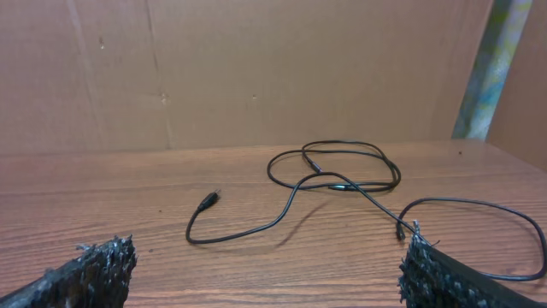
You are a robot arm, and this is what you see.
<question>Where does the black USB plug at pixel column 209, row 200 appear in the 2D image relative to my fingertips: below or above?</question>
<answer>above</answer>
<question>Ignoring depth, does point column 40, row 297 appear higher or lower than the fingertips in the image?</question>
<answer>lower</answer>
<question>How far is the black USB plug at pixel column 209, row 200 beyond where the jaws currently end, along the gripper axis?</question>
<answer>28.9 cm</answer>
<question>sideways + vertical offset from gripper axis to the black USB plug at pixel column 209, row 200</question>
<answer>9.7 cm left, 17.6 cm down</answer>
